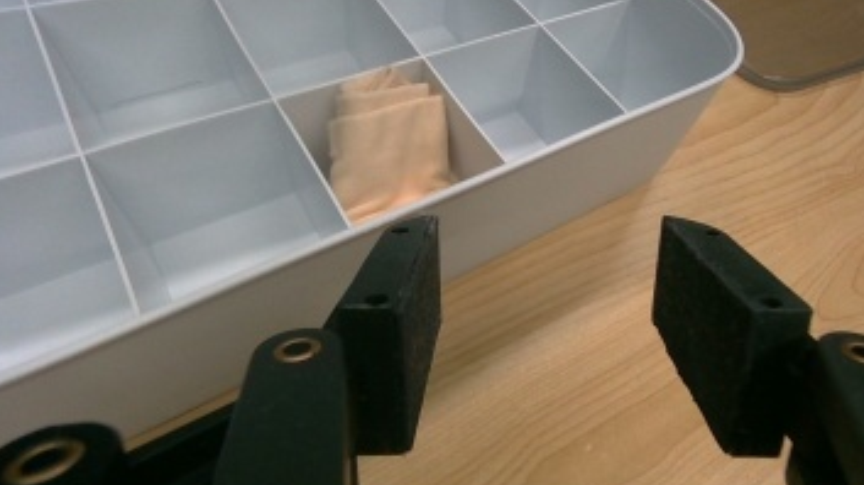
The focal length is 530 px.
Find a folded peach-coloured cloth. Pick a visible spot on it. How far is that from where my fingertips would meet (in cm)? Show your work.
Where the fingertips would meet: pixel (544, 263), depth ~ 11.4 cm
Folded peach-coloured cloth: pixel (387, 143), depth ~ 20.0 cm
Ahead = object depth - fingertip depth = 20.0 - 11.4 = 8.6 cm
Right of the fingertips ~ -5.2 cm
Down from the fingertips ~ -4.0 cm
Distance = sqrt(ahead**2 + right**2 + down**2) = sqrt(8.6**2 + (-5.2)**2 + (-4.0)**2) = 10.8 cm
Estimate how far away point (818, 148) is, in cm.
31.8
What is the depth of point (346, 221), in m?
0.170
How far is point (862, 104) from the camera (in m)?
0.350
